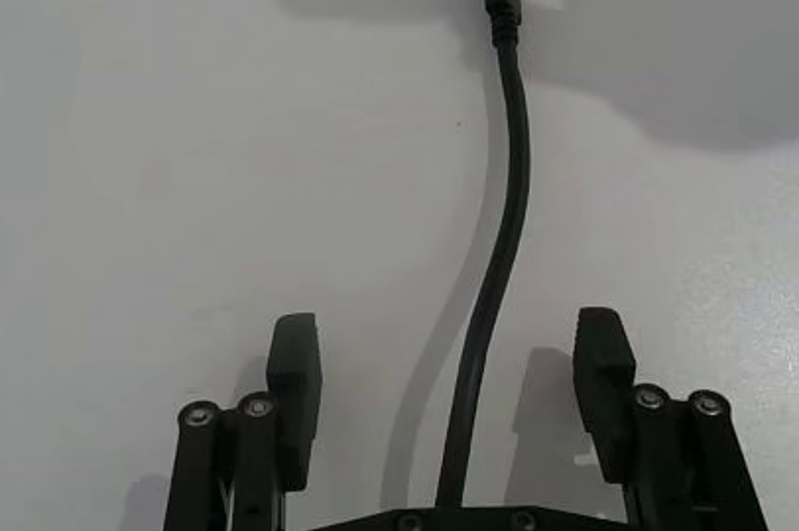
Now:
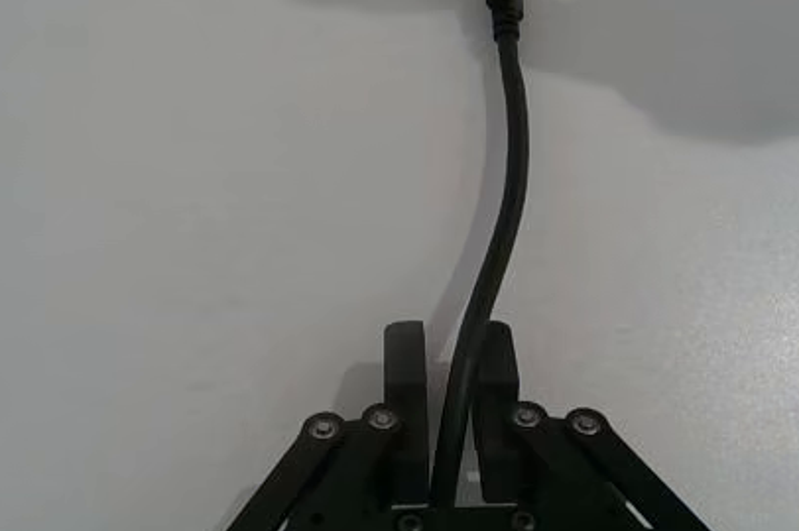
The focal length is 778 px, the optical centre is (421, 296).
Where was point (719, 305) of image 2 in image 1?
[707, 308]
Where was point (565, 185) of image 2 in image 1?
[556, 191]
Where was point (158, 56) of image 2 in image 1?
[159, 66]
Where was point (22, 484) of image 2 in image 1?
[26, 485]
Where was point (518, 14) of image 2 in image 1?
[517, 20]
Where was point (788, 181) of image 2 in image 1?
[775, 186]
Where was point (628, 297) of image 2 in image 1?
[618, 301]
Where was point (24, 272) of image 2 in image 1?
[28, 278]
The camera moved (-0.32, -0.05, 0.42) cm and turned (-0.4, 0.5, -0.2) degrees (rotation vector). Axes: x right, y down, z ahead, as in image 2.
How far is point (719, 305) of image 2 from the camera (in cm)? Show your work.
Same point in image 1: (707, 308)
Lens distortion: small
With the camera's turn undone = (707, 308) rotated by (0.4, -0.5, 0.2) degrees = (699, 304)
Shift in x = 699 - 719 = -20 px
Pixels from centre = 699 - 421 = 278 px
Depth = (focal length * move right - pixels from centre * move ahead) / shift = (778 * (-0.32) - 278 * 0.42) / (-20) = (-248.96 - 116.76) / (-20) = -365.72 / (-20) = 18.3 cm
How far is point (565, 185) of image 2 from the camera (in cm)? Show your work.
Same point in image 1: (556, 191)
Lens distortion: small
With the camera's turn undone = (556, 191) rotated by (0.4, -0.5, 0.2) degrees = (550, 186)
Shift in x = 550 - 565 = -15 px
Pixels from centre = 550 - 421 = 129 px
Depth = (focal length * move right - pixels from centre * move ahead) / shift = (778 * (-0.32) - 129 * 0.42) / (-15) = (-248.96 - 54.18) / (-15) = -303.14 / (-15) = 20.2 cm
